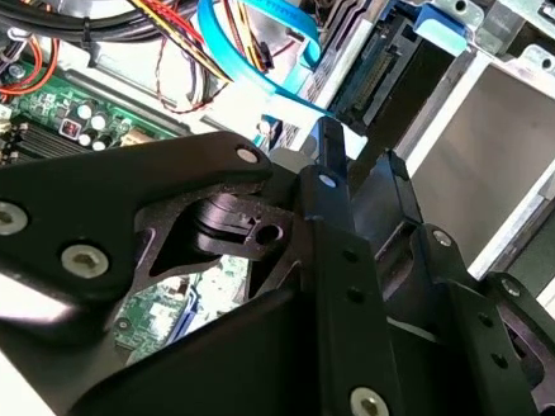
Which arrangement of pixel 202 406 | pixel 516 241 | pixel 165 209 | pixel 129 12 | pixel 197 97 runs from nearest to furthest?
pixel 202 406
pixel 165 209
pixel 516 241
pixel 129 12
pixel 197 97

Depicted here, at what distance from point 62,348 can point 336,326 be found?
3.8cm

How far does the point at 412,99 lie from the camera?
16.8 centimetres

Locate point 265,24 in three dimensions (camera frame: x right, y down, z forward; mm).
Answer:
(-7, -109, 298)

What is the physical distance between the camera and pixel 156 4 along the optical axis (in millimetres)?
231

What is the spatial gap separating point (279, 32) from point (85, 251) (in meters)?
0.253

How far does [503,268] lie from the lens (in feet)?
0.578

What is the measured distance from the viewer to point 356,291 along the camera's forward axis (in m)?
0.085

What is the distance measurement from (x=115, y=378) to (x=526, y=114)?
8.56 inches

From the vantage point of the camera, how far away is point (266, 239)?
11.6cm

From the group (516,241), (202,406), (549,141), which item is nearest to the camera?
(202,406)

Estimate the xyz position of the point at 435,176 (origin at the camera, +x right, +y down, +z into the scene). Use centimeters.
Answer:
(9.6, -1.9, 29.7)

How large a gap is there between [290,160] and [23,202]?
71mm

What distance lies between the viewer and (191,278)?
36.7 cm

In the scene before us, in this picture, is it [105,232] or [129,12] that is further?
[129,12]

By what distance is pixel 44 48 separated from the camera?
0.982ft

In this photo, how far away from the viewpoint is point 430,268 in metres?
0.111

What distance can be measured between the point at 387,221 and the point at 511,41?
0.250 feet

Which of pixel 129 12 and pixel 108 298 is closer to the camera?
pixel 108 298

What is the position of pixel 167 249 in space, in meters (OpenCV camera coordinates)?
(-0.022, 0.008, 0.106)

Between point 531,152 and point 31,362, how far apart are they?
0.665ft

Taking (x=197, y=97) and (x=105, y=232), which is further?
(x=197, y=97)

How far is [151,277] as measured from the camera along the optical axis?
0.332 feet
